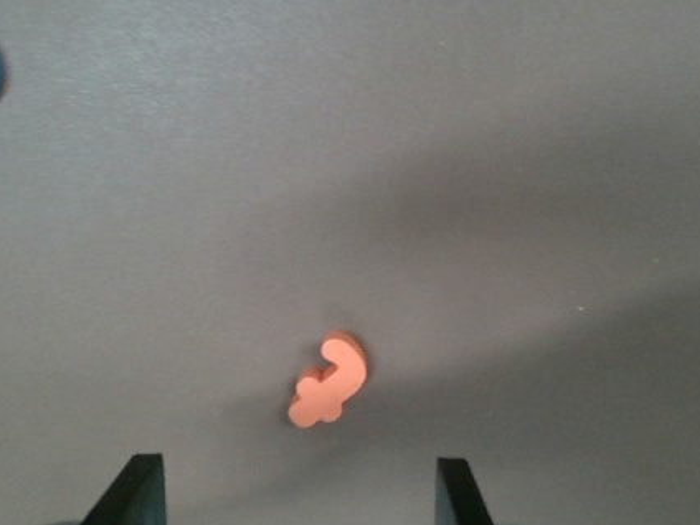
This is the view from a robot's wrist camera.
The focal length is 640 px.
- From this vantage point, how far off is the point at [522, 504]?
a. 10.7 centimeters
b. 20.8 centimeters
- b
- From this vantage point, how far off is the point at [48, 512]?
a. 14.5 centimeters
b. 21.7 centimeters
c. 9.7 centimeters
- b
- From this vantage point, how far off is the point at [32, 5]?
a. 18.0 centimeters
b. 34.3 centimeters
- a
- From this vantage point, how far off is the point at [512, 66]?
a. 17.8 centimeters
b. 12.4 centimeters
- a
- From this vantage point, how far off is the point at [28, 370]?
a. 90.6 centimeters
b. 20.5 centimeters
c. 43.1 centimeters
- b
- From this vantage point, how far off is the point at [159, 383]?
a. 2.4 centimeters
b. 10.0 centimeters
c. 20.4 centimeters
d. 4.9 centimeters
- c
